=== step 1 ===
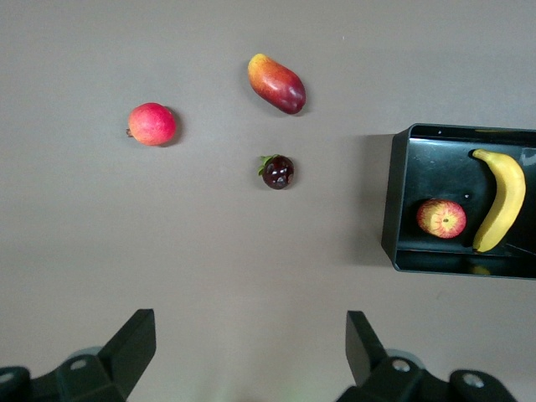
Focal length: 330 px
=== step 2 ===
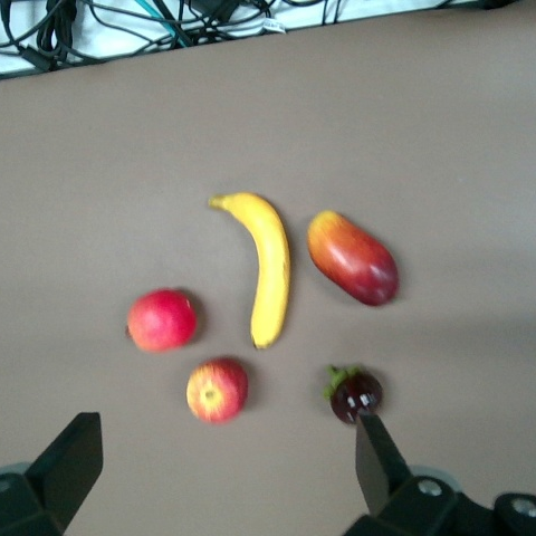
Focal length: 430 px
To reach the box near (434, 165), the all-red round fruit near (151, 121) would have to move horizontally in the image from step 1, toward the right.
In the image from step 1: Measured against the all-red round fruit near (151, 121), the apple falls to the right in the image.
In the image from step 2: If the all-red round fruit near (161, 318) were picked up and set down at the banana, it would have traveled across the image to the right.
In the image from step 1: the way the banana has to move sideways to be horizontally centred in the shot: left.
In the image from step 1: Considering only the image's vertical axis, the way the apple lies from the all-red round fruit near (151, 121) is down.
